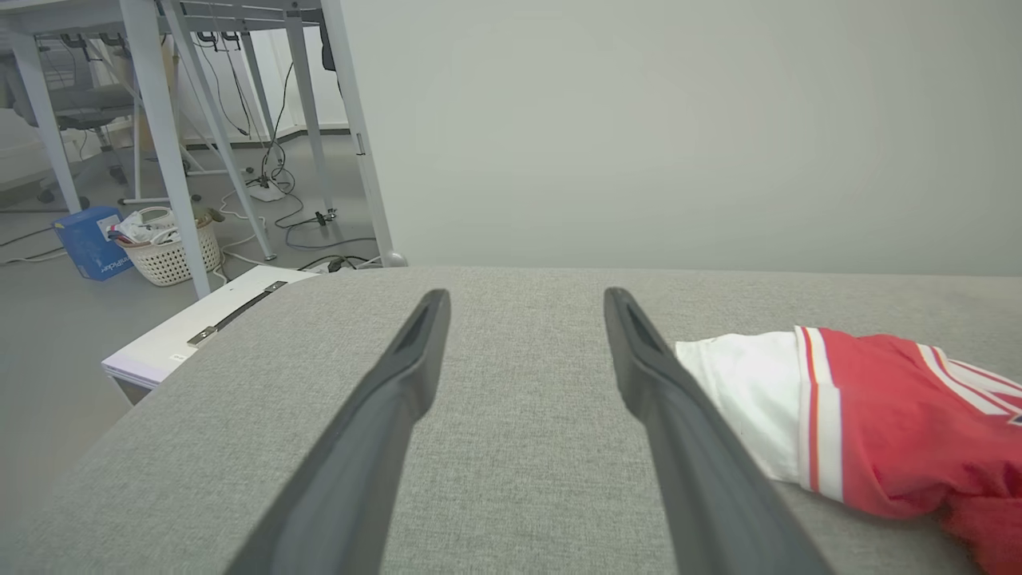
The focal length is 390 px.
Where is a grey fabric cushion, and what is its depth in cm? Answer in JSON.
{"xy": [511, 448], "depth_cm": 22.2}
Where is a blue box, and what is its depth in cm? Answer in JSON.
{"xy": [88, 244], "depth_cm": 111.3}
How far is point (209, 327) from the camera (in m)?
0.654
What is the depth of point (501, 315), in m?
0.334
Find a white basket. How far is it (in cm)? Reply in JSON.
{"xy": [172, 251], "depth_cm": 107.9}
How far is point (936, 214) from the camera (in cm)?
52.0
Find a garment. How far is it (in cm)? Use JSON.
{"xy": [887, 415], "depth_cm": 18.0}
